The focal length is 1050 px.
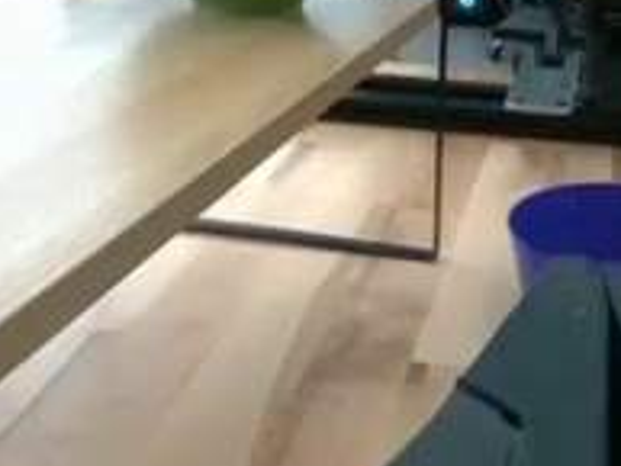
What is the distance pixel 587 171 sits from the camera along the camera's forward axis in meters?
0.708

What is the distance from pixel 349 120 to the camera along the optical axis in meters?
0.825

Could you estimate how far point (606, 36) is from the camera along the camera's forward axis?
0.721 m

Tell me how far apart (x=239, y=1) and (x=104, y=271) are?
0.212m

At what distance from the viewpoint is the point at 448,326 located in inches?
20.18

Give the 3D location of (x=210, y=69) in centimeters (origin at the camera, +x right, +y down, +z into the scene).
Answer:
(-3.1, -5.5, 35.7)

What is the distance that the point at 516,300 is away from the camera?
0.537 meters

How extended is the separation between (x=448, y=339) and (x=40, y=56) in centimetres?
23.0

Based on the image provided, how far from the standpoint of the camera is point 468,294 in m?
0.542

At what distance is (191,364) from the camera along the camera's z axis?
19.20 inches

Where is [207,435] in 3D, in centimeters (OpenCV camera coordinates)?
(-3.7, 7.8, 43.1)

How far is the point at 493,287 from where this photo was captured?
549 millimetres

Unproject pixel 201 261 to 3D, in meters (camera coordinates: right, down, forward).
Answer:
(-0.055, 0.014, 0.591)

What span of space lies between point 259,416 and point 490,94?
455mm

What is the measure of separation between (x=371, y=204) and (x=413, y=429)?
0.251 meters

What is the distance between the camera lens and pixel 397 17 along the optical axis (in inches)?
16.57
